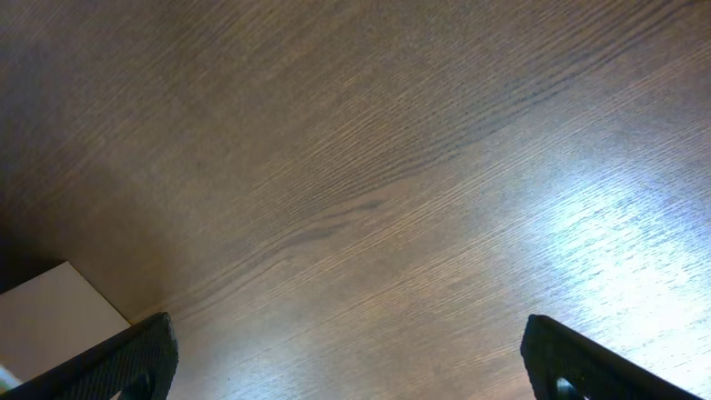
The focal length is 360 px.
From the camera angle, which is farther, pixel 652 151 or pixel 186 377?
pixel 186 377

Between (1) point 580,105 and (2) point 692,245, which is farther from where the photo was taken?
(2) point 692,245

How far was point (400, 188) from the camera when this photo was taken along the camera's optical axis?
302 millimetres

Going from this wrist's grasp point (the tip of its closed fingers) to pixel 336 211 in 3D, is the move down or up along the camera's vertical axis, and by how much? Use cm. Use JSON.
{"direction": "up", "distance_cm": 2.3}

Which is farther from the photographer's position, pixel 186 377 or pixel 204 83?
pixel 186 377

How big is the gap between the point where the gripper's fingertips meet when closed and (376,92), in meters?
0.221

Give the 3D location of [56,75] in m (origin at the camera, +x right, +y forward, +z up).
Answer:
(-0.255, 0.307, 0.107)

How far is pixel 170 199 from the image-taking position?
33.0cm

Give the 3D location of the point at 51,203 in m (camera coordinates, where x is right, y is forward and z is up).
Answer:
(-0.292, 0.347, -0.005)

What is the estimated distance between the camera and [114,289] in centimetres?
36.9

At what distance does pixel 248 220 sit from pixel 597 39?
30.9 cm

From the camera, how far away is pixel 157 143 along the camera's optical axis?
12.42 inches

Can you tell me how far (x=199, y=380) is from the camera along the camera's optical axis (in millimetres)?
393

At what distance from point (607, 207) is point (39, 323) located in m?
0.482

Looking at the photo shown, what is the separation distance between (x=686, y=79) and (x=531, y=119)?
4.14 inches

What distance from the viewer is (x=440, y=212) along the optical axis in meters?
0.304

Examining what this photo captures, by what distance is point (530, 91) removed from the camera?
0.881 ft

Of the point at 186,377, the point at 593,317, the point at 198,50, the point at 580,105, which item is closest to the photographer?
the point at 580,105

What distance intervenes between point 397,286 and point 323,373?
0.424 ft

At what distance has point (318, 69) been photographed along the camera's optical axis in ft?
0.923

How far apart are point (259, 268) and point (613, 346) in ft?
1.090

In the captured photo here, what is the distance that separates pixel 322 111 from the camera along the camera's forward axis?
0.291 metres

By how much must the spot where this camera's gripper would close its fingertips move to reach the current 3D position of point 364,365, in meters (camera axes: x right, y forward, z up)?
(0.013, 0.266, -0.132)

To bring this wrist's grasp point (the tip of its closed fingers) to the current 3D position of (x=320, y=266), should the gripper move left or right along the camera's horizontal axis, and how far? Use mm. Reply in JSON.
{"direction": "left", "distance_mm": 29}

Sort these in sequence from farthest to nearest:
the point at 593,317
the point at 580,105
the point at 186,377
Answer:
the point at 186,377 → the point at 593,317 → the point at 580,105

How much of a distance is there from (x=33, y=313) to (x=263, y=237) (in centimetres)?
20.3

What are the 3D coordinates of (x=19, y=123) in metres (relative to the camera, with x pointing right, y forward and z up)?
(-0.303, 0.325, 0.068)
